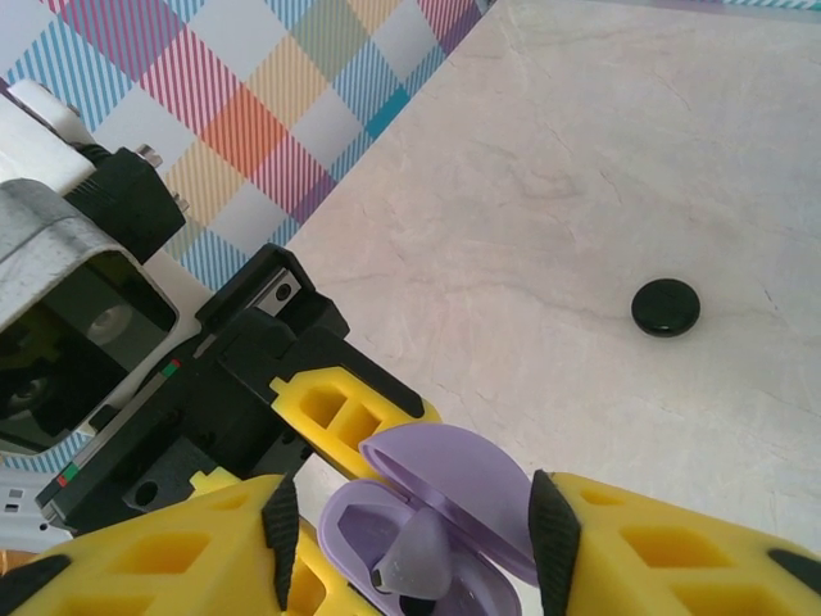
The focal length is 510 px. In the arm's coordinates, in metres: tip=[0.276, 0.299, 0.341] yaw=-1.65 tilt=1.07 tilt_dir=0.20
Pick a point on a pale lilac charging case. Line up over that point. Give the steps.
Pale lilac charging case: at (457, 480)
Spot straight below the gripper: (450, 514)
Error right in the image ≈ 0.005 m
Error up in the image ≈ 0.005 m
Image right, in the arm's axes = (cos(yaw), sin(yaw)) = (cos(-1.65), sin(-1.65)) = (-0.079, -0.997)
Image up, in the arm's axes = (-sin(yaw), cos(yaw)) = (0.997, -0.079)
Move = error right × image right + error up × image up = 0.005 × (-0.079, -0.997) + 0.005 × (0.997, -0.079) = (0.005, -0.005) m
New position = tip + move = (0.276, 0.299) + (0.005, -0.005) = (0.281, 0.294) m
Length of the move = √(0.005² + (-0.005)²) = 0.007 m
Lined up to begin with (within 0.02 m)? 0.007 < 0.02, so yes
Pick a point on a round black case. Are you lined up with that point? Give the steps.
Round black case: at (666, 307)
Spot straight below the gripper: (450, 514)
Error right in the image ≈ 0.070 m
Error up in the image ≈ 0.188 m
Image right, in the arm's axes = (cos(yaw), sin(yaw)) = (cos(-1.65), sin(-1.65)) = (-0.079, -0.997)
Image up, in the arm's axes = (-sin(yaw), cos(yaw)) = (0.997, -0.079)
Move = error right × image right + error up × image up = 0.070 × (-0.079, -0.997) + 0.188 × (0.997, -0.079) = (0.182, -0.085) m
New position = tip + move = (0.276, 0.299) + (0.182, -0.085) = (0.458, 0.214) m
Length of the move = √(0.182² + (-0.085)²) = 0.201 m
Lined up (within 0.02 m)? 0.201 ≥ 0.02, so no
